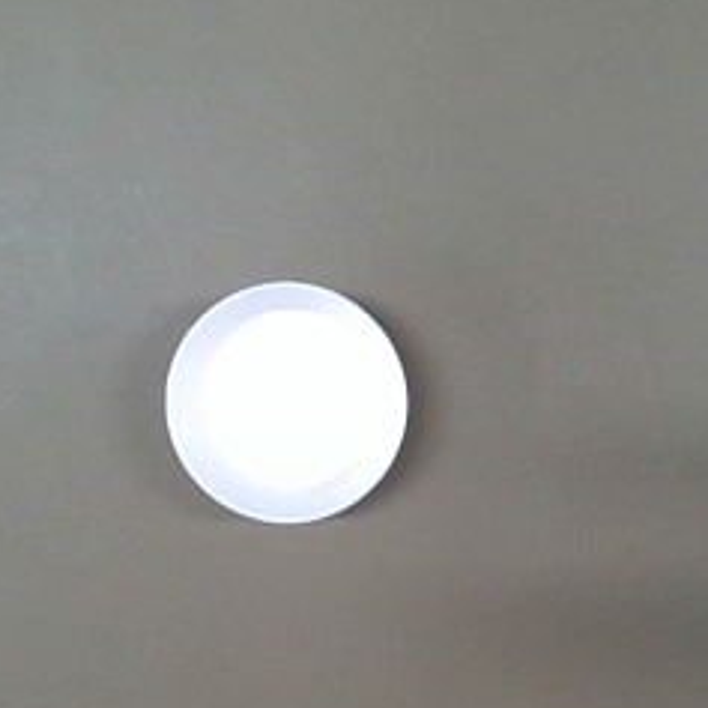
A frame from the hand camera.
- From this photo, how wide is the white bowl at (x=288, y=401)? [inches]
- 5.0 inches
